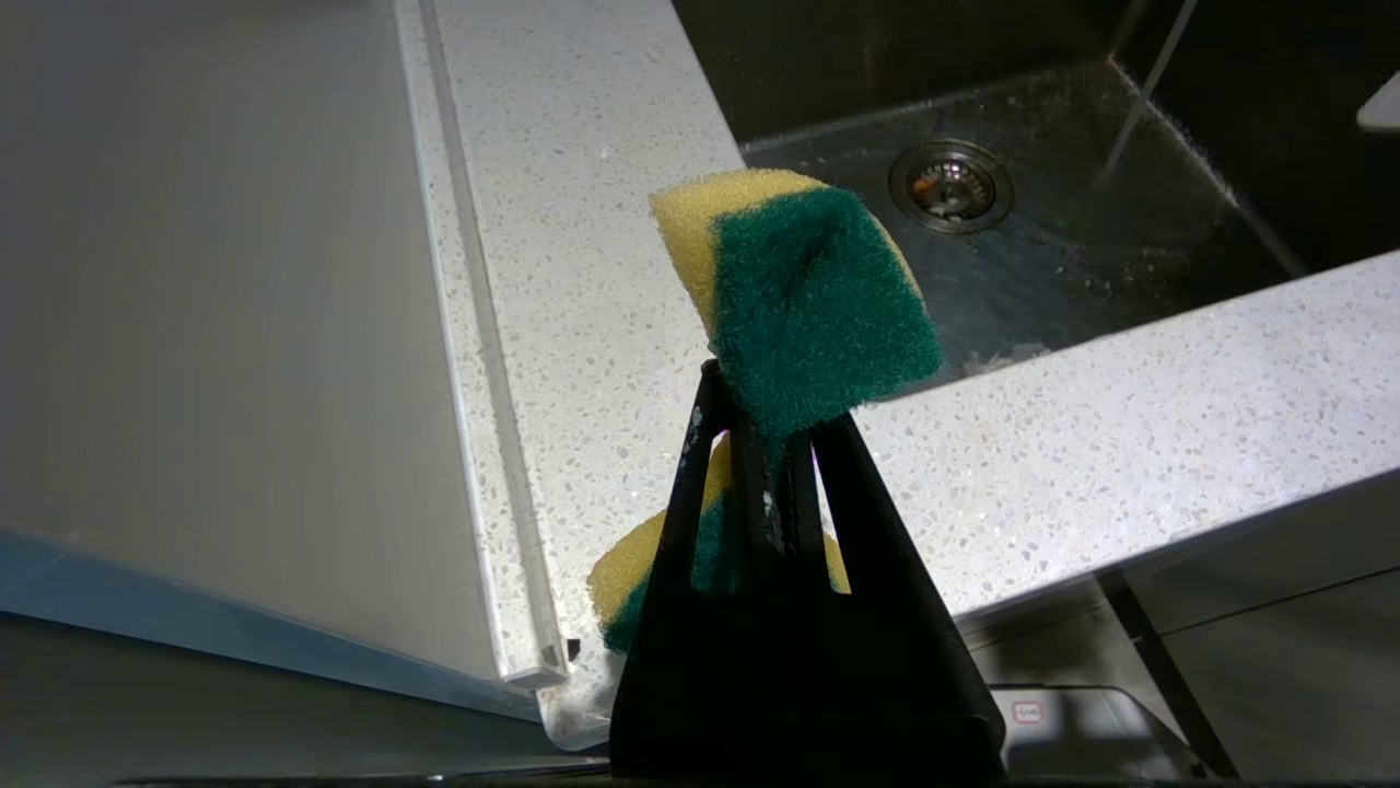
Check whether the width of the sink drain is under 20 cm. Write 1 for yes and 0 for no.
1

Distance of the sink drain from the lens? A rough figure will do. Tell me briefly.
Somewhere near 70 cm.

